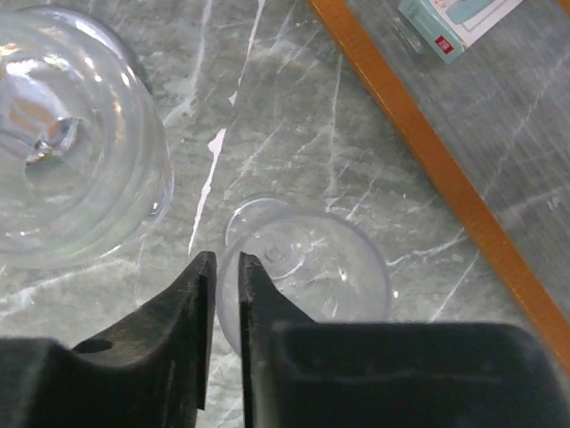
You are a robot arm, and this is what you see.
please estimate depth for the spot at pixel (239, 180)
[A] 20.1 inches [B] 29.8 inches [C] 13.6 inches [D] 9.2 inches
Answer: [C]
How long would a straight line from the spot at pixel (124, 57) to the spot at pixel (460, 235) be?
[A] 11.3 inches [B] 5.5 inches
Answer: [A]
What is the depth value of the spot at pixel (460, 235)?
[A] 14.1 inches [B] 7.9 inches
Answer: [A]
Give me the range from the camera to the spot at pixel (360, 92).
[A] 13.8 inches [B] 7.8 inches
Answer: [A]
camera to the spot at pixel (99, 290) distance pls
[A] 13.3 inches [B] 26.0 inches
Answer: [A]
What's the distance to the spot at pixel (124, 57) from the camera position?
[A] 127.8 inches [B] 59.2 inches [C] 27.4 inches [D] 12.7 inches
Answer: [D]
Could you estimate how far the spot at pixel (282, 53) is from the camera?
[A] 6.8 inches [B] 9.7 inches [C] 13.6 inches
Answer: [C]
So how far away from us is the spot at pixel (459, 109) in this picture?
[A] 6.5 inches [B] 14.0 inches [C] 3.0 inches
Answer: [B]
